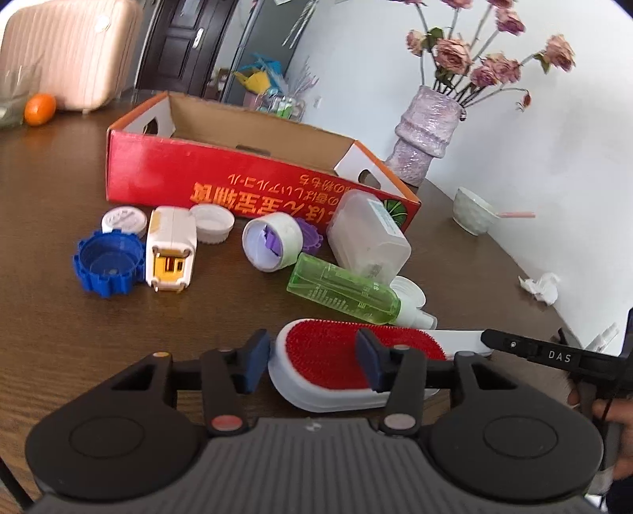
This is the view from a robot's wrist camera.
Input: The surface at x=510, y=359 further away than the surface at x=546, y=330? Answer in JSON.
Output: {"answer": false}
Input: In this picture, how far from the camera is the surface at x=338, y=143? Give it in millimetres. Answer in JSON.
Output: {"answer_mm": 470}
Input: Need depth of the surface at x=109, y=107 from the camera. Give it in millimetres. Answer in JSON.
Output: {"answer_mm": 416}
Input: Compare the surface at x=405, y=300 with the surface at x=361, y=502: which one is closer to the camera? Answer in JSON.
Output: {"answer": "surface at x=361, y=502"}
